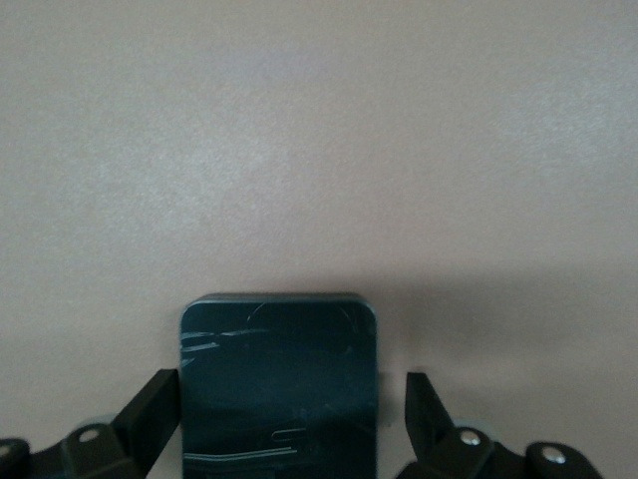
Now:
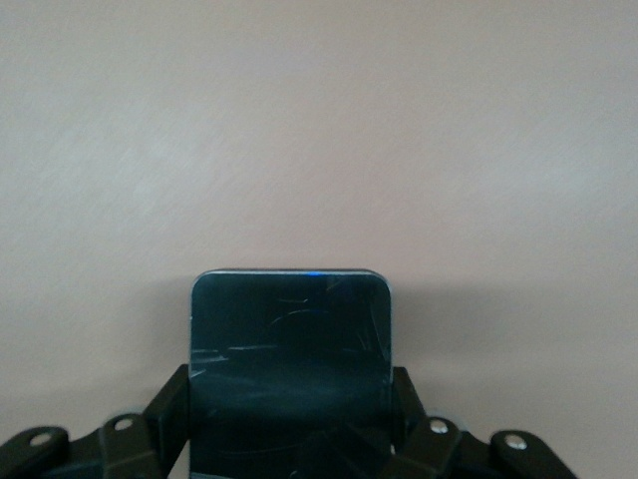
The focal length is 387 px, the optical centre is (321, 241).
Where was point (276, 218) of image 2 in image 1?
[383, 83]
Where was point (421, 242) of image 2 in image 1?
[551, 91]
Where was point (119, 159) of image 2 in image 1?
[208, 42]
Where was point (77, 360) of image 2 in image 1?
[193, 260]
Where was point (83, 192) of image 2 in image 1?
[177, 82]
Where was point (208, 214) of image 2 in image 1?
[309, 88]
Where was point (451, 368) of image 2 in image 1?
[606, 233]
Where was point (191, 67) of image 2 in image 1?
out of view
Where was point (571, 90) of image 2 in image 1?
out of view
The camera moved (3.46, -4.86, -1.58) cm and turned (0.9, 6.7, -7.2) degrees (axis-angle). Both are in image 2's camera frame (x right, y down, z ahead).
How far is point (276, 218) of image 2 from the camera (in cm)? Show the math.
Same point in image 1: (383, 83)
Lens distortion: small
Without the rotation = (383, 83) rotated by (-0.9, -6.7, 7.2) degrees = (356, 98)
Parallax in y = 98 - 218 = -120 px
Pixels from centre = 98 - 241 = -143 px
Depth = (focal length * move down - pixels from centre * move ahead) / parallax = (387 * (-4.86) - (-143) * (-1.58)) / (-120) = (-1880.82 - 225.94) / (-120) = -2106.76 / (-120) = 17.6 cm
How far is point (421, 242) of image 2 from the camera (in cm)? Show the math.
Same point in image 1: (551, 91)
Lens distortion: small
Without the rotation = (551, 91) rotated by (-0.9, -6.7, 7.2) degrees = (508, 132)
Parallax in y = 132 - 242 = -110 px
Pixels from centre = 132 - 241 = -109 px
Depth = (focal length * move down - pixels from centre * move ahead) / parallax = (387 * (-4.86) - (-109) * (-1.58)) / (-110) = (-1880.82 - 172.22) / (-110) = -2053.04 / (-110) = 18.7 cm
